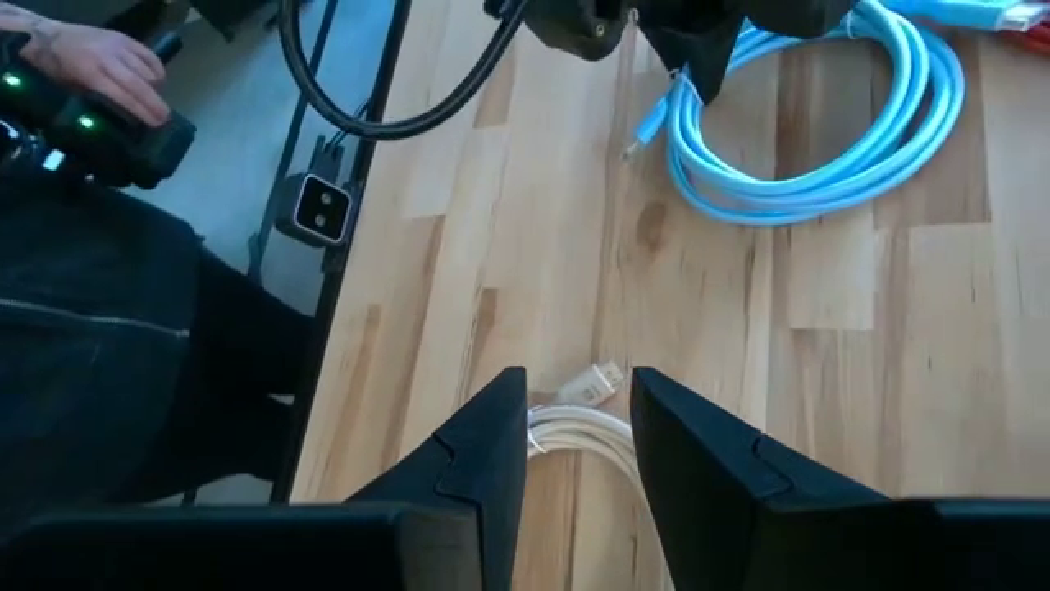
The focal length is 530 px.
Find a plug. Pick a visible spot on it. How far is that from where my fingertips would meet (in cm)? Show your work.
Where the fingertips would meet: at (586, 385), depth ~ 10.9 cm
Plug: at (596, 384), depth ~ 28.7 cm
Forward = object depth - fingertip depth = 28.7 - 10.9 = 17.8 cm
Right of the fingertips ~ 2.3 cm
Down from the fingertips ~ 3.0 cm
Total distance = sqrt(forward**2 + right**2 + down**2) = sqrt(17.8**2 + 2.3**2 + 3.0**2) = 18.2 cm
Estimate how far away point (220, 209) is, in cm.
231.1
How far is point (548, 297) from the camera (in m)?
0.33
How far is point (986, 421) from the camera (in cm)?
21.3
